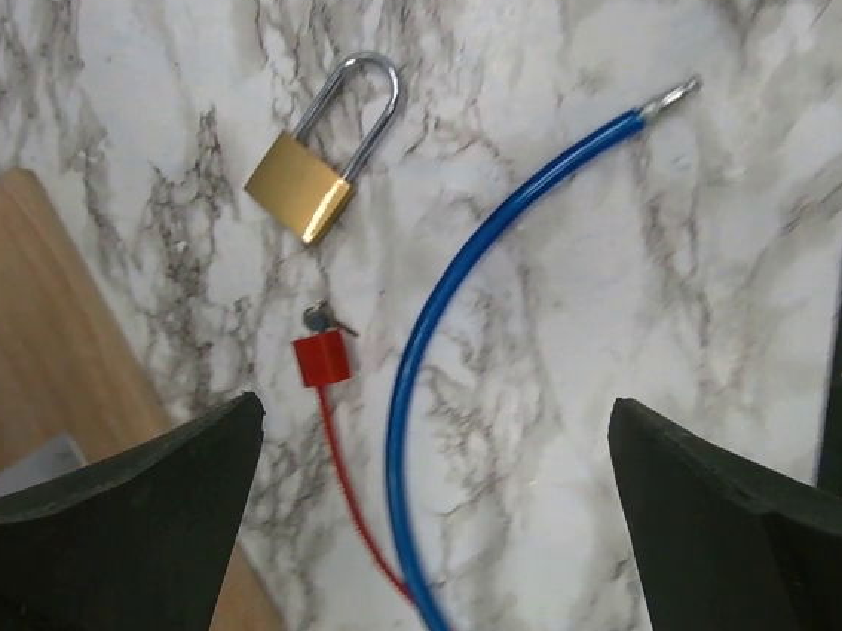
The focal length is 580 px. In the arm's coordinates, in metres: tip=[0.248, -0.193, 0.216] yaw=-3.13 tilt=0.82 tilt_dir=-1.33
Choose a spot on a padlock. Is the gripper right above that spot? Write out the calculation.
Padlock: at (293, 184)
Going straight down, the gripper lands at: (533, 343)
Gap right in the image ≈ -0.142 m
Gap up in the image ≈ 0.096 m
Image right, in the arm's axes = (cos(yaw), sin(yaw)) = (cos(-3.13), sin(-3.13)) = (-1.000, -0.012)
Image up, in the arm's axes = (-sin(yaw), cos(yaw)) = (0.012, -1.000)
Move = gap right × image right + gap up × image up = -0.142 × (-1.000, -0.012) + 0.096 × (0.012, -1.000) = (0.143, -0.094) m
Target = tip + move = (0.248, -0.193) + (0.143, -0.094) = (0.391, -0.287) m
Distance to move = √(0.143² + (-0.094)²) = 0.171 m
Lined up (within 0.02 m)? 0.171 ≥ 0.02, so no
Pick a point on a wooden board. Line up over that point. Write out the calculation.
Wooden board: at (61, 371)
Going straight down, the gripper lands at: (533, 343)
Gap right in the image ≈ -0.323 m
Gap up in the image ≈ -0.022 m
Image right, in the arm's axes = (cos(yaw), sin(yaw)) = (cos(-3.13), sin(-3.13)) = (-1.000, -0.012)
Image up, in the arm's axes = (-sin(yaw), cos(yaw)) = (0.012, -1.000)
Move = gap right × image right + gap up × image up = -0.323 × (-1.000, -0.012) + (-0.022) × (0.012, -1.000) = (0.323, 0.026) m
Target = tip + move = (0.248, -0.193) + (0.323, 0.026) = (0.571, -0.167) m
Distance to move = √(0.323² + 0.026²) = 0.324 m
Lined up to begin with (within 0.02 m)? 0.324 ≥ 0.02, so no
